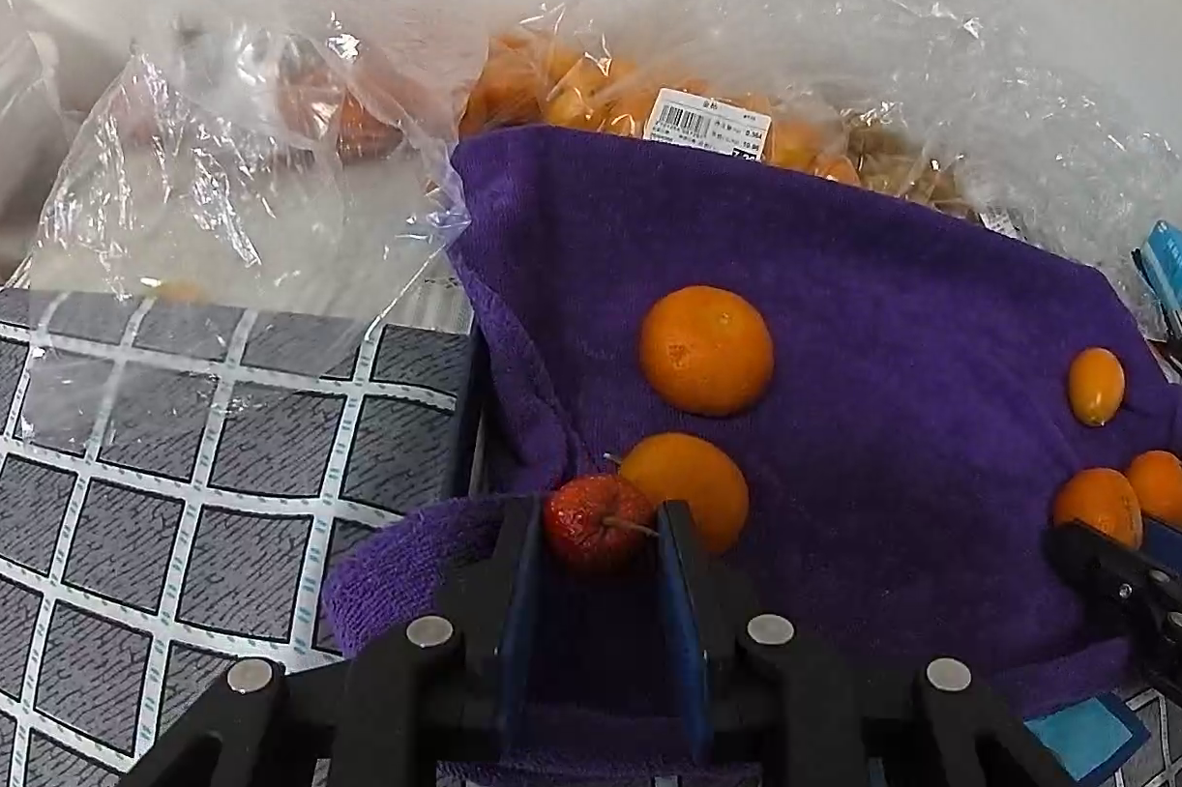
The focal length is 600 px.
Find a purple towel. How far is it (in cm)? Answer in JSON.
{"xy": [848, 296], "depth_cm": 23.2}
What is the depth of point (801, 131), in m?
0.274
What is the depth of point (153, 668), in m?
0.100
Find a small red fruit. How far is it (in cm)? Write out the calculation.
Location: (595, 524)
Edges: (559, 558), (633, 483)
Size in pixels = sqrt((633 - 559)^2 + (558 - 483)^2) = 105 px
True size ≈ 2.1 cm
Distance from the camera = focal length * true size / size in pixels = 600 * 2.1 / 105 = 12.0 cm
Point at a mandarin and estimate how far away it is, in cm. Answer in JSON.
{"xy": [1100, 503], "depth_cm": 14.5}
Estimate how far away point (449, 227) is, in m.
0.157
